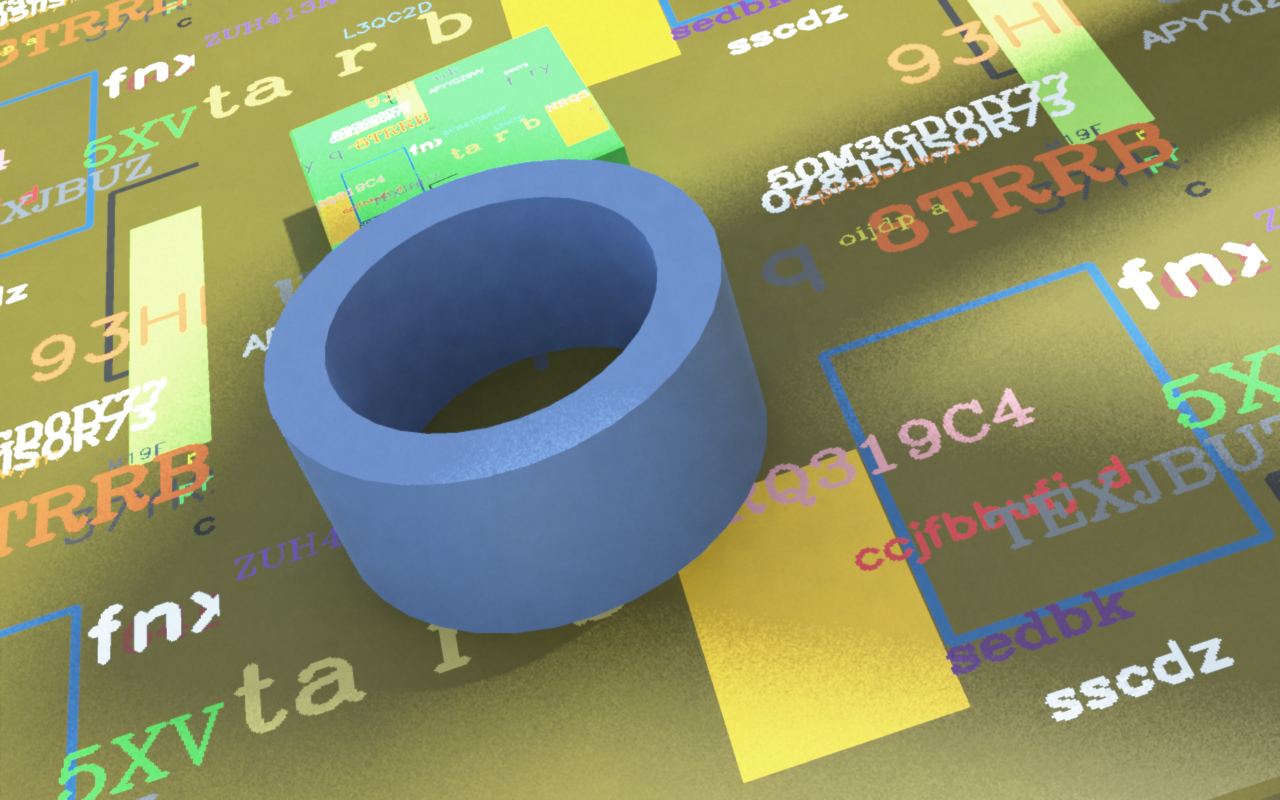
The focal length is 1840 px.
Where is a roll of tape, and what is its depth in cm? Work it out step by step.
Location: (553, 473)
Edges: (298, 463), (744, 333)
Size in pixels = √((744 - 298)² + (463 - 333)²) = 465 px
Actual size ≈ 9.9 cm
Depth = focal length × actual size / size in pixels = 1840 × 9.9 / 465 = 39.2 cm
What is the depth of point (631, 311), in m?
0.443
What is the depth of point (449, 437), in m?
0.376
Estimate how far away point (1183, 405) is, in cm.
39.7
